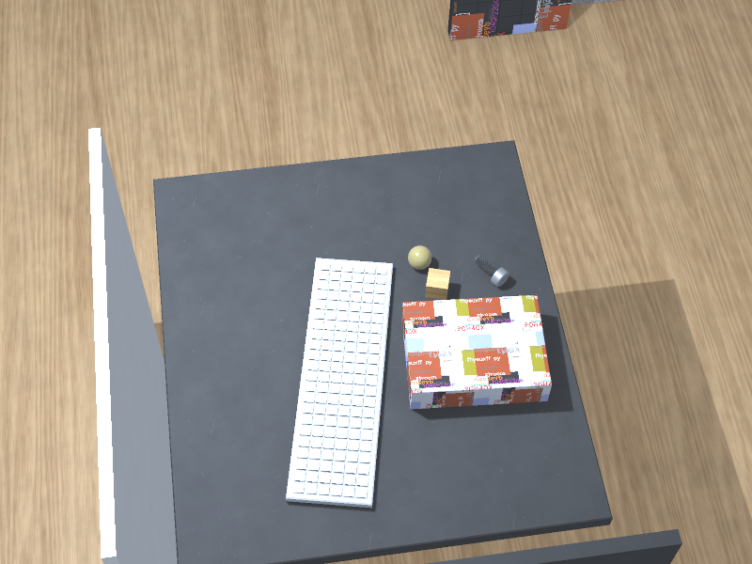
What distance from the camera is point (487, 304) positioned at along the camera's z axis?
6.611 ft

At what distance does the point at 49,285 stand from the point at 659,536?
1.742 meters

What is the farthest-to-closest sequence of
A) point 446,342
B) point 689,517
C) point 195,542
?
point 689,517
point 446,342
point 195,542

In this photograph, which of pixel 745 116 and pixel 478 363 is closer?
pixel 478 363

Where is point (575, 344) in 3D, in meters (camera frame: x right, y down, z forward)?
(0.450, 0.141, 2.828)

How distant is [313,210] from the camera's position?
2.180 meters

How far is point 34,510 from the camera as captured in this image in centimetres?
260.1

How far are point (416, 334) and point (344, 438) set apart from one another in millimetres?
202

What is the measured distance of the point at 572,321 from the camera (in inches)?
112.57

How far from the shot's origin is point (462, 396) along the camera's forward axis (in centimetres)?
194.9

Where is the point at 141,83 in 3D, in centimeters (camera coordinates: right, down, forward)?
(-60.4, -51.2, 322.7)

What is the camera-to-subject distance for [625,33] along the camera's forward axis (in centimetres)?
333.9

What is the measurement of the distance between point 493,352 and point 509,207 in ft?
1.081

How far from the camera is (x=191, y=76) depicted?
127.58 inches

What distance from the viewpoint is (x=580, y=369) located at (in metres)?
2.793

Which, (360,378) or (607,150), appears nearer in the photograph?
(360,378)

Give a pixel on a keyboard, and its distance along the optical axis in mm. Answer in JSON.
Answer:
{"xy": [341, 384], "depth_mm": 1982}

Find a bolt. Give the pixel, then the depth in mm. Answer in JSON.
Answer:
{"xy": [493, 271], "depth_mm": 2091}

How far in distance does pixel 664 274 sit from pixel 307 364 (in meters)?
1.225
